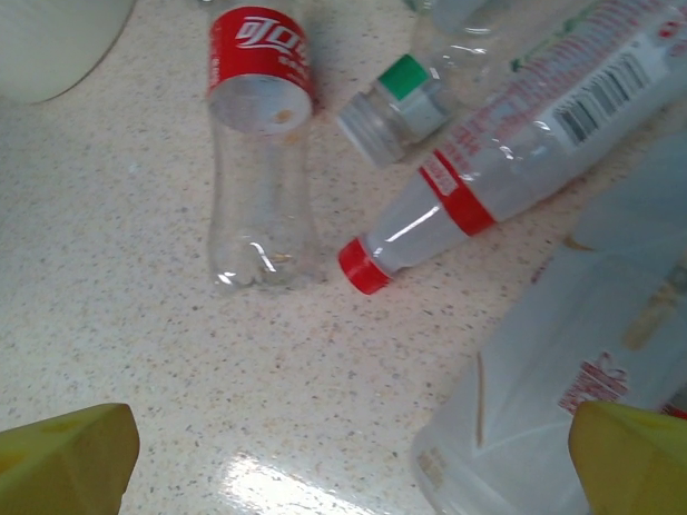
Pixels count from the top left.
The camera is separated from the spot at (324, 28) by 11.9 in.
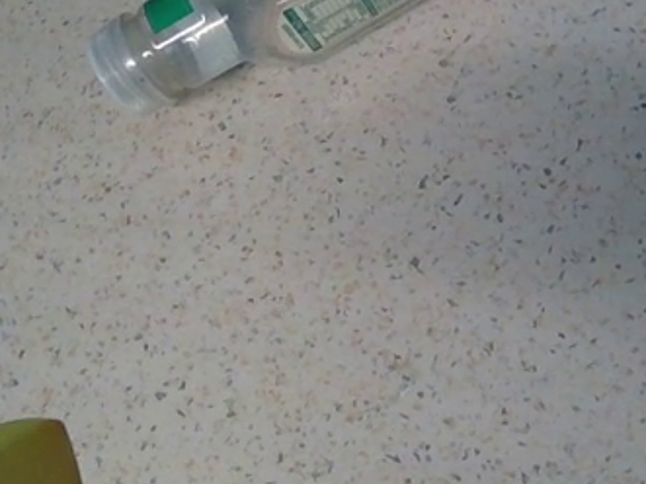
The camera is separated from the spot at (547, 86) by 11.1 in.
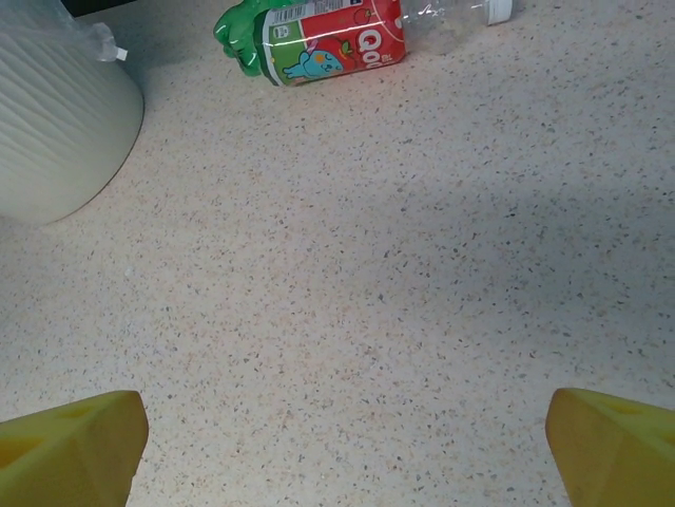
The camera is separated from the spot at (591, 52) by 11.6 in.
